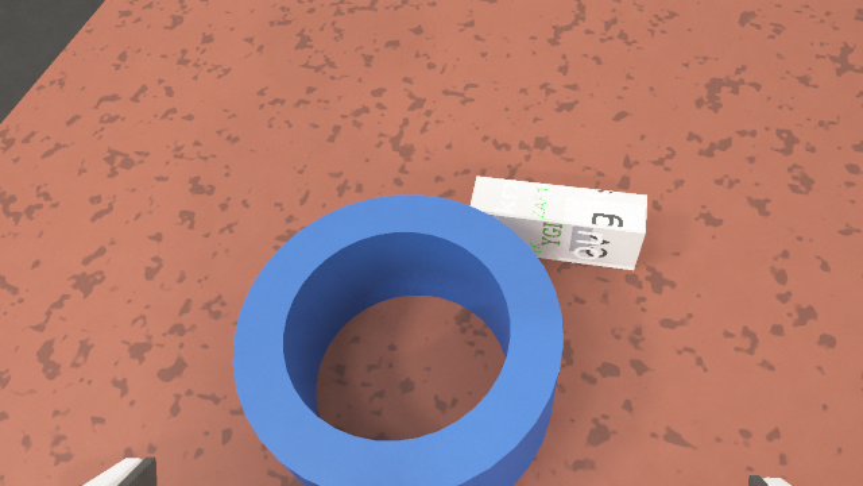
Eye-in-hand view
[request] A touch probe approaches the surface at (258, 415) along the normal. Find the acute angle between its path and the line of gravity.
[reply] ~0°.
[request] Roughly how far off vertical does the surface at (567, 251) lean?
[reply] ~0°.
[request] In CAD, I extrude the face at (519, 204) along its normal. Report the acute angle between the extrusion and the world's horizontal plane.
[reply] ~90°.
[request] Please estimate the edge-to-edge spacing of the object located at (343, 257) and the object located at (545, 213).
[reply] ~0.4 inches.
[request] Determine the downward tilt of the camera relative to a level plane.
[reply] ~57°.
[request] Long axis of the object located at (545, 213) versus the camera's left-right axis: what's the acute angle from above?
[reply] ~12°.
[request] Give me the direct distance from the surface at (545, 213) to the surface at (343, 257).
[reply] ~3.2 inches.
